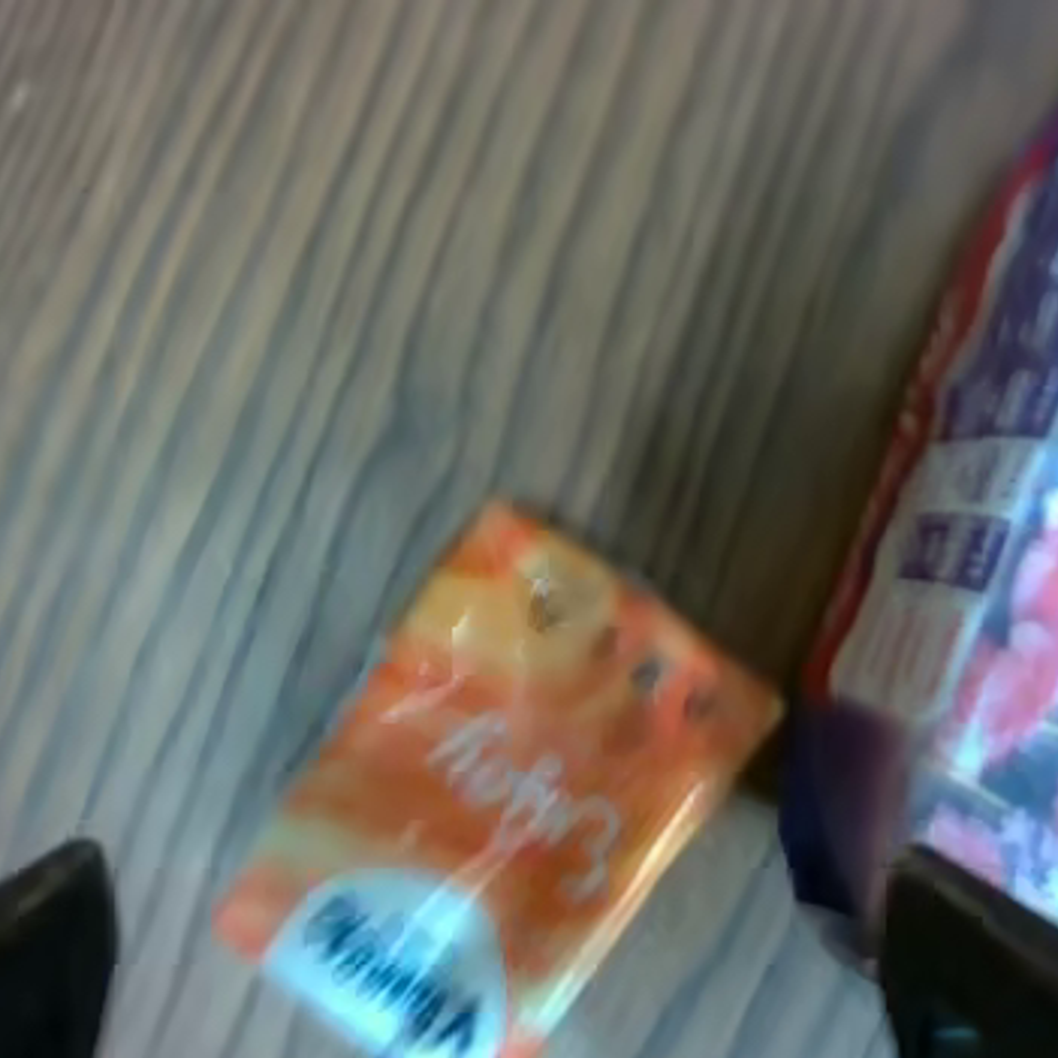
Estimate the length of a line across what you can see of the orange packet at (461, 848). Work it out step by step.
Physical size ≈ 7.4 cm
Endpoints: (331, 1030), (648, 589)
Size in pixels = √((648 − 331)² + (1030 − 589)²) = 543 px
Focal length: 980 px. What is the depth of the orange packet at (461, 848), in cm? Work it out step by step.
Distance = focal length × physical size / size in pixels = 980 × 7.4 / 543 = 13.4 cm
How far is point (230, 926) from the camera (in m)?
0.14
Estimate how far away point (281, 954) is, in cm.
13.4
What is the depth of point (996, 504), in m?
0.11
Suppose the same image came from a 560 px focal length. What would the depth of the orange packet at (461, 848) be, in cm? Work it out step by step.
Distance = focal length × physical size / size in pixels = 560 × 7.4 / 543 = 7.6 cm
